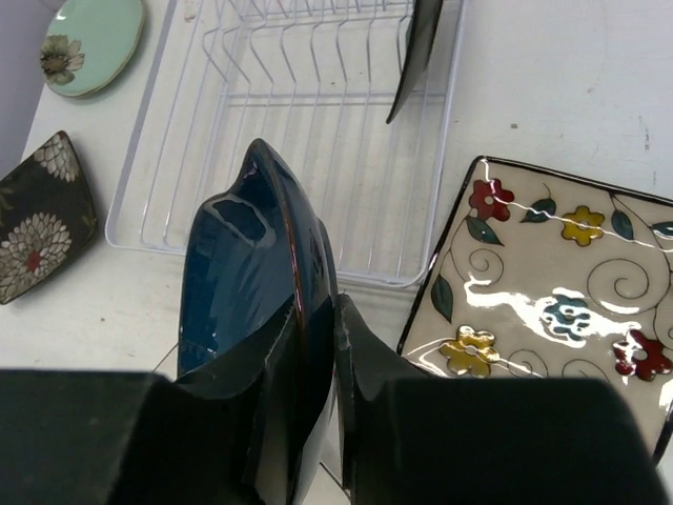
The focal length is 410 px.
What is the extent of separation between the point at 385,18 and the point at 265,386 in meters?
0.507

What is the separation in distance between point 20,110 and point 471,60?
2.301 feet

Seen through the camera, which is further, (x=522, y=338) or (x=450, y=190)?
(x=450, y=190)

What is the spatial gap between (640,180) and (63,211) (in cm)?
68.3

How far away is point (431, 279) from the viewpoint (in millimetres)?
383

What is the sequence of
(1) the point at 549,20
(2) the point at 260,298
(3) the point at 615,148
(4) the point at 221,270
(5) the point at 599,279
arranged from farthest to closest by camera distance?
(1) the point at 549,20, (3) the point at 615,148, (5) the point at 599,279, (4) the point at 221,270, (2) the point at 260,298

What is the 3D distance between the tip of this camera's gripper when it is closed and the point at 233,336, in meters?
0.083

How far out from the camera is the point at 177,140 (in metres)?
0.539

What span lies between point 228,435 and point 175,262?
19.19 inches

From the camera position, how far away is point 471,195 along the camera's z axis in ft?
1.268

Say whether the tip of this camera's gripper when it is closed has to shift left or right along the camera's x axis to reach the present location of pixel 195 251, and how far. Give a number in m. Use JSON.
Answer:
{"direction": "left", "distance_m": 0.072}

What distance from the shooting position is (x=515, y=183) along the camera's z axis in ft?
1.239

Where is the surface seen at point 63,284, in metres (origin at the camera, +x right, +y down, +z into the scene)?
(-0.373, 0.035, 0.556)

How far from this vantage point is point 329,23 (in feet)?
1.630

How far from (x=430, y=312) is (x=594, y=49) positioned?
0.298 meters

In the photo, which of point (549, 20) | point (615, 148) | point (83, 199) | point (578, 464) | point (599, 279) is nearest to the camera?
point (578, 464)

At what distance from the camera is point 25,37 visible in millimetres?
665

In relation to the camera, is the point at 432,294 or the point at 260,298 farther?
the point at 432,294

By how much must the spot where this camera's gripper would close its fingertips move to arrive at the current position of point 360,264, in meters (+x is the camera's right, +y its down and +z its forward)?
(0.030, -0.011, 0.277)

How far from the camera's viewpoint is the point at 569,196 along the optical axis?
36.0cm

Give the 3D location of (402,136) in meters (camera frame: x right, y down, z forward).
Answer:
(0.070, -0.130, 0.438)

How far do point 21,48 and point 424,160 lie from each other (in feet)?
2.262

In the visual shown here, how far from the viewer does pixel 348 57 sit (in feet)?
1.571

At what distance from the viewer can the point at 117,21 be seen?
2.000ft

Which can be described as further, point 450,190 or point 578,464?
point 450,190

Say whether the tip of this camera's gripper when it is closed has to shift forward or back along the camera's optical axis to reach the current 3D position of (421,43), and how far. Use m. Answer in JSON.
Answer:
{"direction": "forward", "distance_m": 0.159}

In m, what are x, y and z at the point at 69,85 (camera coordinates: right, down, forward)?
(-0.404, -0.262, 0.616)
